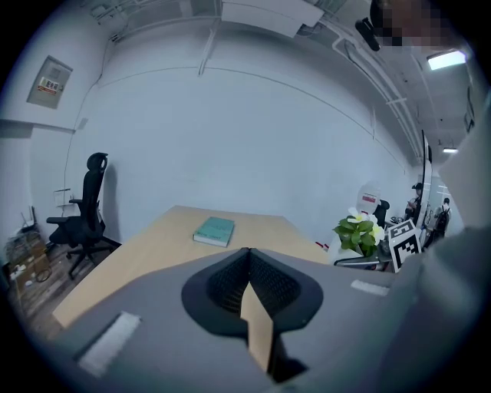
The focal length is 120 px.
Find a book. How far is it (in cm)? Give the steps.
Pixel: (215, 229)
Endpoints: (198, 227), (232, 234)
Apparent size = sqrt((232 - 198)^2 + (234 - 227)^2) = 35 px
True size: about 17.3 cm
Depth = focal length * true size / apparent size = 120 * 17.3 / 35 = 59.3 cm
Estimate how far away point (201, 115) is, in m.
0.83
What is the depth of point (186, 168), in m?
0.90
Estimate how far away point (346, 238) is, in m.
0.19
